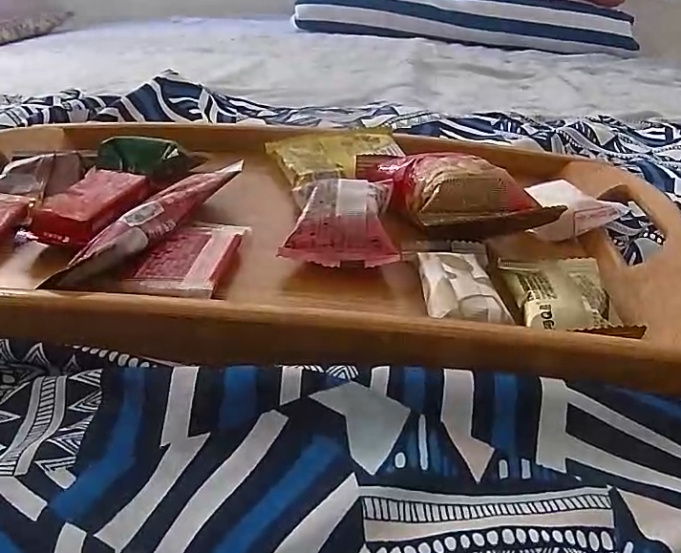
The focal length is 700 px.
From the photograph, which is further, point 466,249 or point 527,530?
point 466,249

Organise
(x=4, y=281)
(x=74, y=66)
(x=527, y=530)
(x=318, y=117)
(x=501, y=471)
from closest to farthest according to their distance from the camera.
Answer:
(x=527, y=530)
(x=501, y=471)
(x=4, y=281)
(x=318, y=117)
(x=74, y=66)

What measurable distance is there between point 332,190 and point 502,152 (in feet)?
0.56

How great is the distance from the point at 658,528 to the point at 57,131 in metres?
0.41

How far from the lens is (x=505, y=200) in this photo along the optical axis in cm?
29.7

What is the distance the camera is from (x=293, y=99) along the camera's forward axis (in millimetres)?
652

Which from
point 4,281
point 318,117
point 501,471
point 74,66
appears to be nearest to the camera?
point 501,471

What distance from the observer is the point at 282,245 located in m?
0.30

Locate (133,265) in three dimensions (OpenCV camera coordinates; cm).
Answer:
(-7.9, -0.6, 26.5)

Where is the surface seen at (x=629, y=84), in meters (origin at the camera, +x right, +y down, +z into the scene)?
(0.415, -0.295, 0.964)

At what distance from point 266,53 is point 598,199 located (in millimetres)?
714

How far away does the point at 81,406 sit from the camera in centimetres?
19.7

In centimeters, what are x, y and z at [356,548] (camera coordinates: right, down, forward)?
(0.3, 6.2, 15.5)

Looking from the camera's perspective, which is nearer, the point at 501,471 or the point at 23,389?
the point at 501,471

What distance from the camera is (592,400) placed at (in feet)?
0.64

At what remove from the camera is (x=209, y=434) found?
190 millimetres

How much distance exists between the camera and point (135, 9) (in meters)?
1.69

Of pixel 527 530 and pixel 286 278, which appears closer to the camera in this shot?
pixel 527 530

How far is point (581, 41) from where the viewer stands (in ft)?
4.06

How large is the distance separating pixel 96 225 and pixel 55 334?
95 mm

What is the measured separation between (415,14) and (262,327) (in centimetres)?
115.9

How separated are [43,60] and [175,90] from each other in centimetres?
63.3

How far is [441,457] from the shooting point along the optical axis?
0.18 m
